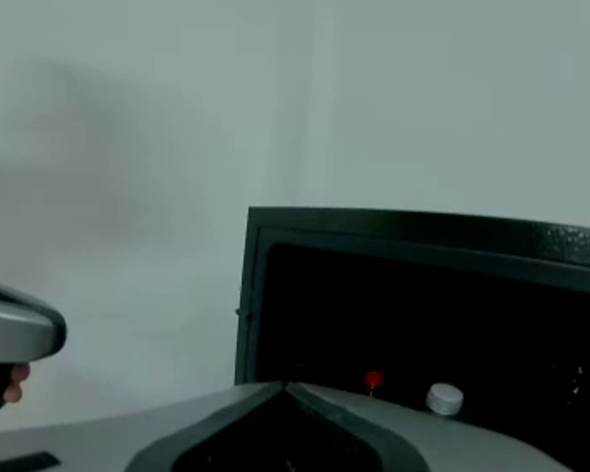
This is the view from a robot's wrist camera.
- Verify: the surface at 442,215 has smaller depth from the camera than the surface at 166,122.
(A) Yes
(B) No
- A
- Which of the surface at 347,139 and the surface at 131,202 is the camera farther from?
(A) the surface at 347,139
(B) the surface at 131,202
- A
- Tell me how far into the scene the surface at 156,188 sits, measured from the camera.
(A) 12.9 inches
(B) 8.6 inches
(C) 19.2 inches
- C
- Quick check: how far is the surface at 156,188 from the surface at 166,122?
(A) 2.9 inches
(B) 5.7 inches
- B
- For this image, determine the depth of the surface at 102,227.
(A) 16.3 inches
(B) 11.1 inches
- A
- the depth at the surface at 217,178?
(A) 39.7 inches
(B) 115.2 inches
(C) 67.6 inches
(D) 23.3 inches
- D
